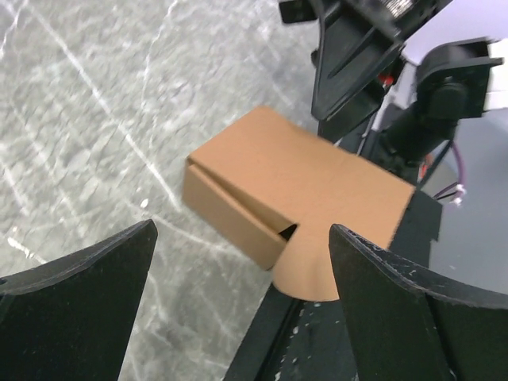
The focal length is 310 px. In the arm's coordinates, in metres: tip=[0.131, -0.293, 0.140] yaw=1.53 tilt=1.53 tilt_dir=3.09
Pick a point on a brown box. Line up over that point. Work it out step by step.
Brown box: pixel (265, 176)
Going straight down, the gripper lands at: (195, 305)
Offset right in the image ≈ 0.032 m
Offset up in the image ≈ 0.081 m
Image right, in the arm's axes = (cos(yaw), sin(yaw)) = (cos(1.53), sin(1.53)) = (0.041, 0.999)
Image up, in the arm's axes = (-sin(yaw), cos(yaw)) = (-0.999, 0.041)
Move = offset right × image right + offset up × image up = 0.032 × (0.041, 0.999) + 0.081 × (-0.999, 0.041) = (-0.080, 0.035) m
Goal = tip + move = (0.131, -0.293) + (-0.080, 0.035) = (0.051, -0.258) m
Distance to move = √((-0.080)² + 0.035²) = 0.087 m
Lined up already (within 0.02 m)? 0.087 ≥ 0.02, so no
